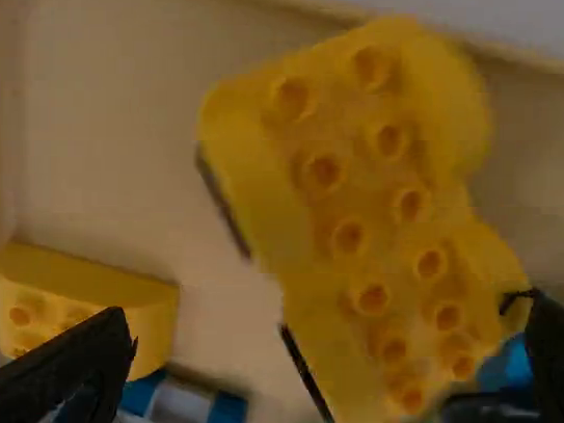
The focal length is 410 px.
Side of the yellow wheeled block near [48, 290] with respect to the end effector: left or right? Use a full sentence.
In this image, the yellow wheeled block near [48, 290] sits on the gripper's left.
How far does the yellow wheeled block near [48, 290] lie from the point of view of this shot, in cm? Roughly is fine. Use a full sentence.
The camera is separated from the yellow wheeled block near [48, 290] by 13 cm.
